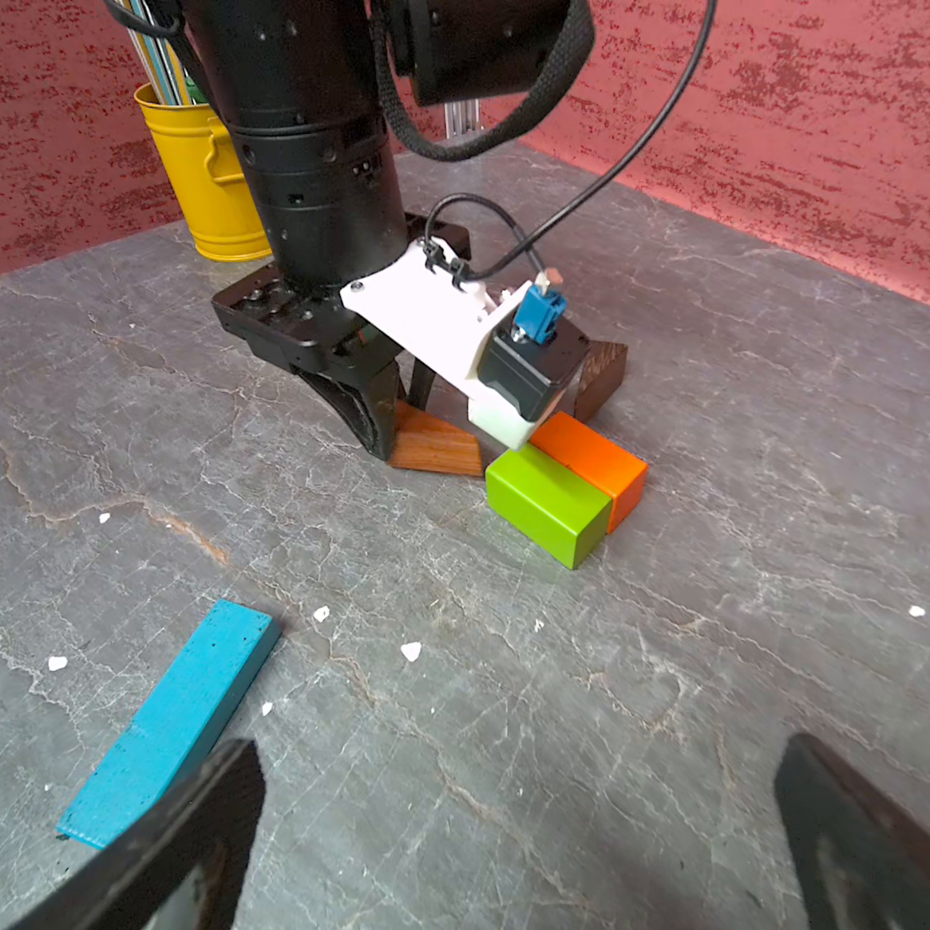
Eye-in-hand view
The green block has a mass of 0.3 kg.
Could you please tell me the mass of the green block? 0.3 kg
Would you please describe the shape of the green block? It is a rectangular block with flat faces.
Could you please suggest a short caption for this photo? A black robot arm reaches down among colourful blocks on a grey, veined surface.
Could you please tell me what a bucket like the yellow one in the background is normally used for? A bucket is normally used for holding or carrying things.
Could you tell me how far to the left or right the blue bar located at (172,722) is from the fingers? Left 5.3 in.
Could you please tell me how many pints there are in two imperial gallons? 16 pints
